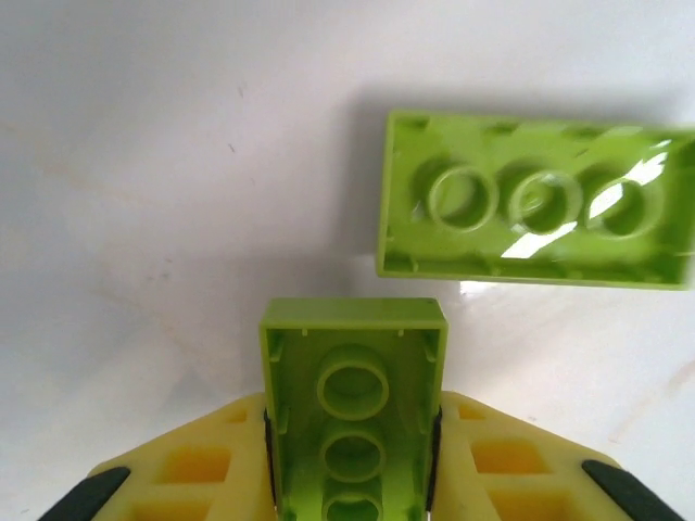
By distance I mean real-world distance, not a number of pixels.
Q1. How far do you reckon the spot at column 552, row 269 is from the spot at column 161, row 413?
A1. 101 millimetres

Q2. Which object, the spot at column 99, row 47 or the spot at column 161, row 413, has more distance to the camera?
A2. the spot at column 161, row 413

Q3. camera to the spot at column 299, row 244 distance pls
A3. 97 millimetres

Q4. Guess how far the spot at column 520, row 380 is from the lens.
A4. 108 millimetres

